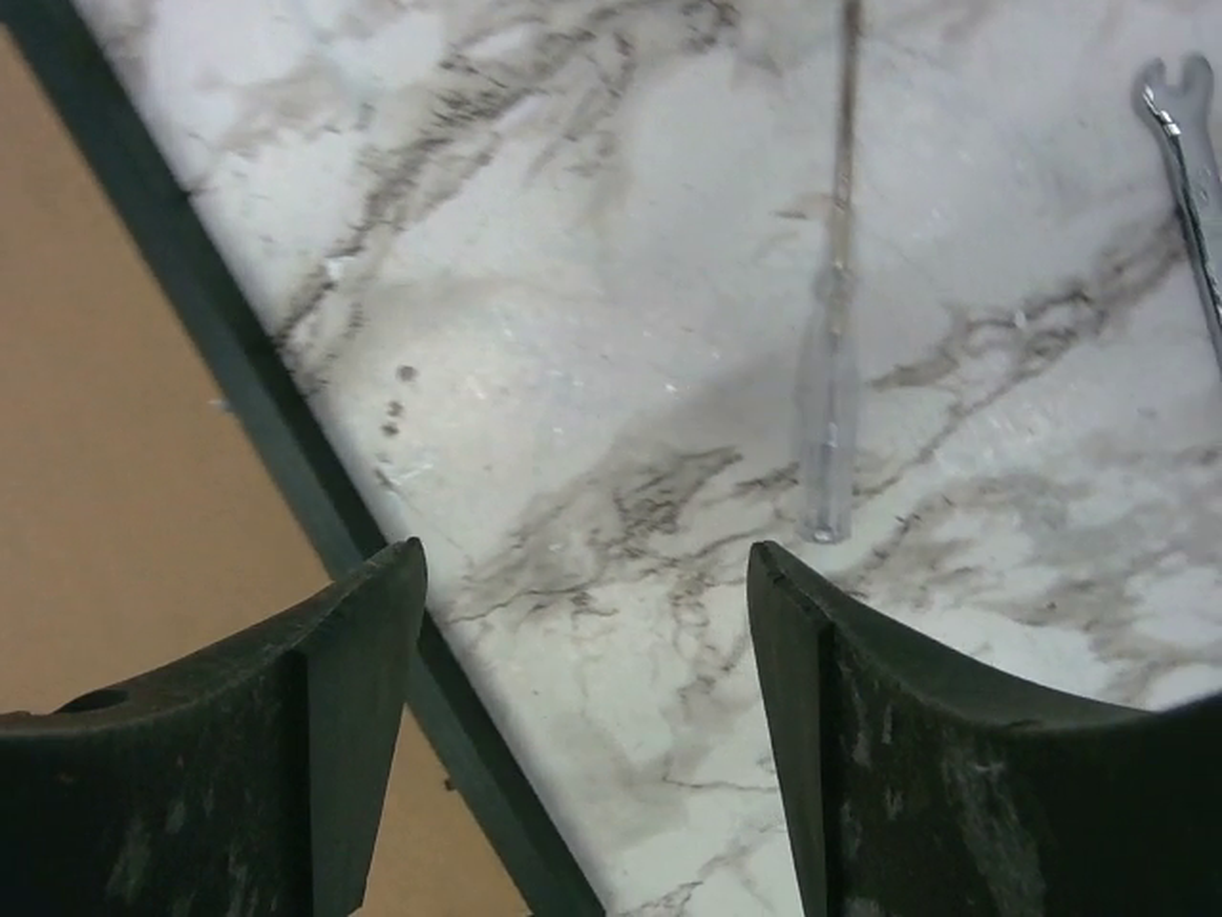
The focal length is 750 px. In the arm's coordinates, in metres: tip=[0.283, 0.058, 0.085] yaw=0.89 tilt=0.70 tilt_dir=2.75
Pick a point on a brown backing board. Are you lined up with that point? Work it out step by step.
Brown backing board: at (149, 539)
Spot straight below the gripper: (656, 481)
Gap right in the image ≈ -0.174 m
Gap up in the image ≈ -0.025 m
Image right, in the arm's axes = (cos(yaw), sin(yaw)) = (cos(0.89), sin(0.89)) = (0.629, 0.777)
Image up, in the arm's axes = (-sin(yaw), cos(yaw)) = (-0.777, 0.629)
Move = gap right × image right + gap up × image up = -0.174 × (0.629, 0.777) + (-0.025) × (-0.777, 0.629) = (-0.090, -0.151) m
Target = tip + move = (0.283, 0.058) + (-0.090, -0.151) = (0.193, -0.093) m
Length of the move = √((-0.090)² + (-0.151)²) = 0.176 m
Lined up (within 0.02 m)? 0.176 ≥ 0.02, so no
